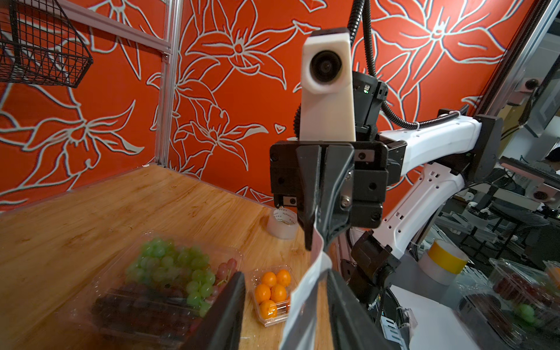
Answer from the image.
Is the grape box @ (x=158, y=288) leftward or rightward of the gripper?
Left

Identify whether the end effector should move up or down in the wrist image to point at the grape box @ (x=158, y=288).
Down

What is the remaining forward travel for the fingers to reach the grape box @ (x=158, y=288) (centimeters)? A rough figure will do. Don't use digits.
Twelve centimetres

